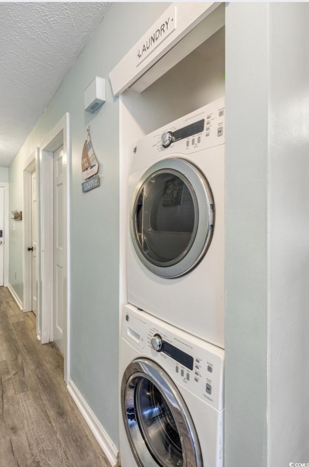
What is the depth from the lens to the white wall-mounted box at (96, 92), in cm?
137.4
